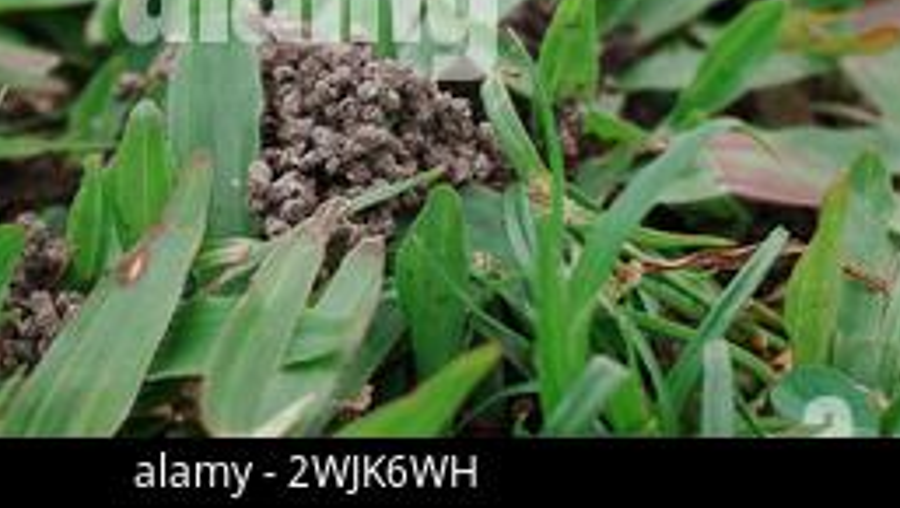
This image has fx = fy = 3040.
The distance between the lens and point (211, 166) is 45.7 cm.
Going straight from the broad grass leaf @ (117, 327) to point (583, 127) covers 9.0 cm.
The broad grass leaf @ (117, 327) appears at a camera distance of 43.9 cm.
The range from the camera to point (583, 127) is 48.6 cm.
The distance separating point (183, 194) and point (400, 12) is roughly 6.3 cm.
